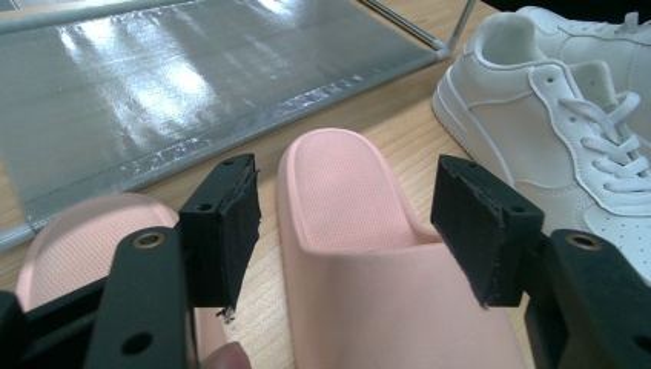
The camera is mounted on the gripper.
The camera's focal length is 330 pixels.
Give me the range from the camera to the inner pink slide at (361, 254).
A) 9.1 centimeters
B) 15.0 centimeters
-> B
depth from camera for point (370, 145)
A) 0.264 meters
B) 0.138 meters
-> A
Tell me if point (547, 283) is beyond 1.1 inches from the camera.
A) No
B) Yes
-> B
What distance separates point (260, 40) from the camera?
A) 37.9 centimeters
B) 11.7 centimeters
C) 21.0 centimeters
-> A
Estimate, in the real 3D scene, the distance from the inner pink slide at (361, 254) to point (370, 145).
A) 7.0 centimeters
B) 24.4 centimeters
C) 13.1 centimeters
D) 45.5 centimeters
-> C
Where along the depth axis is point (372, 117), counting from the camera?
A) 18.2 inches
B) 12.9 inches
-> B
